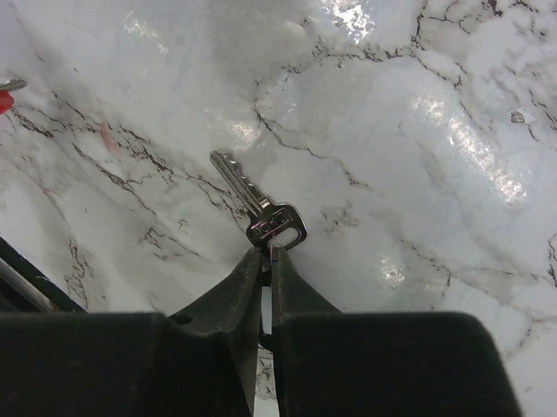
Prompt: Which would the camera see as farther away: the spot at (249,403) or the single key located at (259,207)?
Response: the single key located at (259,207)

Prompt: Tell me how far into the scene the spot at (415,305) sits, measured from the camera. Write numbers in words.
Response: six inches

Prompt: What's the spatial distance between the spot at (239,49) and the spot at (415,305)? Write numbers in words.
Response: five inches

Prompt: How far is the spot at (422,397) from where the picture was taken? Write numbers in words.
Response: one inch

